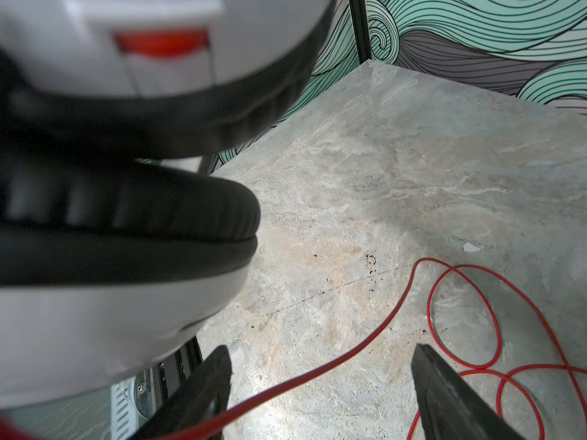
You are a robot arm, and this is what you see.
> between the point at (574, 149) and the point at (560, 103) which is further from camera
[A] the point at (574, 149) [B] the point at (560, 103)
B
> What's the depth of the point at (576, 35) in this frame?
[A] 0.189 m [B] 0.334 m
B
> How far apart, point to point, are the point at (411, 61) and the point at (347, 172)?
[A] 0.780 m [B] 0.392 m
B
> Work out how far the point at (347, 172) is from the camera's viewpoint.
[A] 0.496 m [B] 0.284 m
A
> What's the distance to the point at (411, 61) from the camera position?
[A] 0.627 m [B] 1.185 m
A
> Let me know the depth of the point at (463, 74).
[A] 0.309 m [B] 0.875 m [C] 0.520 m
C
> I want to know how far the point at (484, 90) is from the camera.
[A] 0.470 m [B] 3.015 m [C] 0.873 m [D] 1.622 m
A
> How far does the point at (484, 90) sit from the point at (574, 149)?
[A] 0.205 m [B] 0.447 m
A
